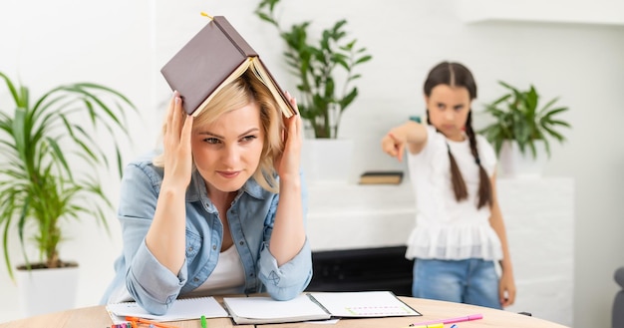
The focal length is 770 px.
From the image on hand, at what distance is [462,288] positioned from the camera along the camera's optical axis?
2674 millimetres

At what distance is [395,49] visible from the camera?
345 centimetres

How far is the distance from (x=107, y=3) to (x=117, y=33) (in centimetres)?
12

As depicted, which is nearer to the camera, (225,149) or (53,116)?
(225,149)

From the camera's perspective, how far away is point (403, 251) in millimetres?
3270

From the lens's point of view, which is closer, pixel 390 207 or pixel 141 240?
pixel 141 240

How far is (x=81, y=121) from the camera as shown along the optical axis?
9.78 feet

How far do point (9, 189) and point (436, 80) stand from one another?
1.54m

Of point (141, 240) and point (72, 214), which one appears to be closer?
point (141, 240)

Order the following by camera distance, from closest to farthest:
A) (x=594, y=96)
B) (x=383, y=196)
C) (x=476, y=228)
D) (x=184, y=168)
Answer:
(x=184, y=168), (x=476, y=228), (x=383, y=196), (x=594, y=96)

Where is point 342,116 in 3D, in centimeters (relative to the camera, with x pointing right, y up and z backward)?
(13, 21, -335)

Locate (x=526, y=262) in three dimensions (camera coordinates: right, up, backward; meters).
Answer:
(0.98, -0.45, -3.50)

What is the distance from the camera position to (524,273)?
11.5 feet

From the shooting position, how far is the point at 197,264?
155cm

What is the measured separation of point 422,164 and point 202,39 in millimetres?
1509

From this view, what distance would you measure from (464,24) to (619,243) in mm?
1488

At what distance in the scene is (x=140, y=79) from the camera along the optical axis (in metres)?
3.04

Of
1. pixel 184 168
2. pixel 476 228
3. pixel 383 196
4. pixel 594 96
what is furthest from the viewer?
pixel 594 96

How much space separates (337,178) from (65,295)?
1.15 m

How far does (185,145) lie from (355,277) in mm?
1909

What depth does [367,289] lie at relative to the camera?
3189 millimetres

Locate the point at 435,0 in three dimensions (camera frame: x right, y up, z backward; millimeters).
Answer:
(563, 748, -3521)

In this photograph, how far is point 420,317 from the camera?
1402 millimetres
